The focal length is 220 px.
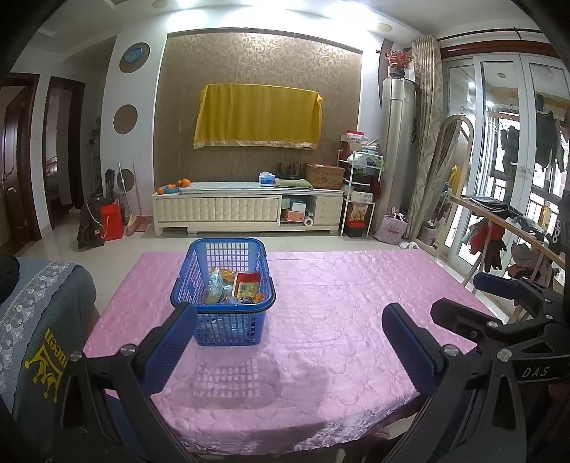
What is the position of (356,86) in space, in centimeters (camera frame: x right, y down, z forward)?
(68.6, -155.5, 175.6)

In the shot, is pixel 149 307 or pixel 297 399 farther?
pixel 149 307

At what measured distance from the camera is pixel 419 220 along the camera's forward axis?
198.3 centimetres

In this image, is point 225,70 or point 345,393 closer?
point 345,393

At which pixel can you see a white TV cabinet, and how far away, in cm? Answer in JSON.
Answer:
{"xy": [245, 210], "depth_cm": 176.2}

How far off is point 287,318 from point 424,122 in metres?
2.165

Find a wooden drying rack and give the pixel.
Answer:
(515, 229)

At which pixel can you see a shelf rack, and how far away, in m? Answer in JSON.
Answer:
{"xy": [360, 202], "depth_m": 1.874}

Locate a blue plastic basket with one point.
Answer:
(223, 303)

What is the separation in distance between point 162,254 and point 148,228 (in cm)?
145.2

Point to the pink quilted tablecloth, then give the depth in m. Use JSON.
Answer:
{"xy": [338, 320], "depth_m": 0.471}

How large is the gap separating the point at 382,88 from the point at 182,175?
7.250 feet

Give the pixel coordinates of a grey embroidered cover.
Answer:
(21, 317)

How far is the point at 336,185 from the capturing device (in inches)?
74.96

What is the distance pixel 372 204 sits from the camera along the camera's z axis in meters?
1.923

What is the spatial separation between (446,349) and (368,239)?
2069 mm

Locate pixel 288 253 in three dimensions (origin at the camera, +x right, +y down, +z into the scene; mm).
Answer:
(-1, 51, 743)

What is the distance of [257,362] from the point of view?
353mm

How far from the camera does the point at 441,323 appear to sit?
0.106 m

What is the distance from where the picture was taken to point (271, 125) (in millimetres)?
1752

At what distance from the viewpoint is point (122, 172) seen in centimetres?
159.0

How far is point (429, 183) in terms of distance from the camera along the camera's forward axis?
1851 mm

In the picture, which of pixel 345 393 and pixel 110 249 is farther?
pixel 110 249
